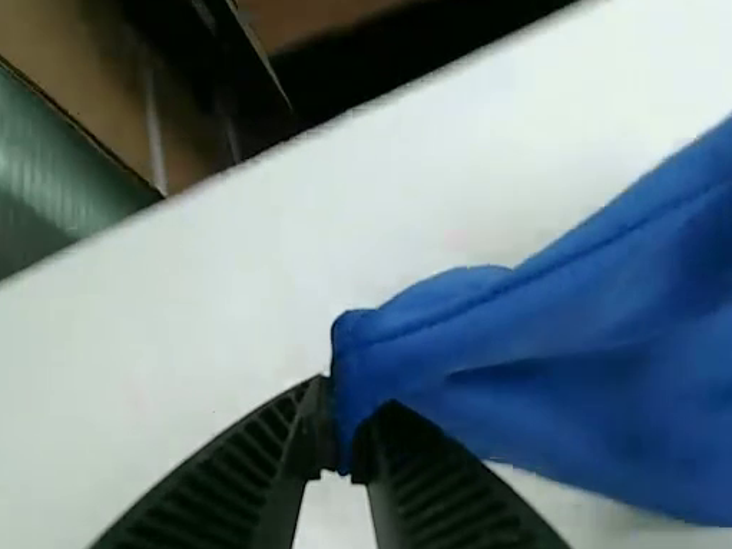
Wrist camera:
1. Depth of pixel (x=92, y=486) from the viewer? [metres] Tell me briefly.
Looks like 0.431 meters.
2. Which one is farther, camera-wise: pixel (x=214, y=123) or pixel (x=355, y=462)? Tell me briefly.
That would be pixel (x=214, y=123).
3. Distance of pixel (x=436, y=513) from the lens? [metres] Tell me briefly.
0.094 meters from the camera.
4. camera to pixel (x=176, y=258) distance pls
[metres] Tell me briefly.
It's about 0.502 meters away.
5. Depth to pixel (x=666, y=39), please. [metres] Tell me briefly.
Maybe 0.441 meters.
